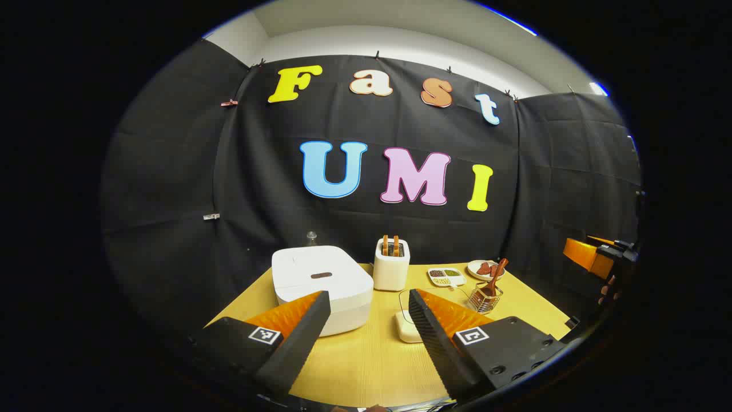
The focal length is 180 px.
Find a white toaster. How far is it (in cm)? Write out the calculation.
Location: (392, 264)
Opposite edges: (374, 261), (409, 265)
Size in pixels = √((409 − 374)² + (265 − 261)²) = 35 px
Actual size ≈ 12.2 cm
Distance from the camera = focal length × actual size / size in pixels = 180 × 12.2 / 35 = 62.7 cm
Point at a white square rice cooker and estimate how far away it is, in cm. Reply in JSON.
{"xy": [320, 283], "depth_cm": 34.7}
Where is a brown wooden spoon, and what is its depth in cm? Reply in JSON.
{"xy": [495, 276], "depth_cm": 46.5}
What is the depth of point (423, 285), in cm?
65.1
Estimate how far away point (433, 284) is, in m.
0.65
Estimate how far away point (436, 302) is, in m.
0.11
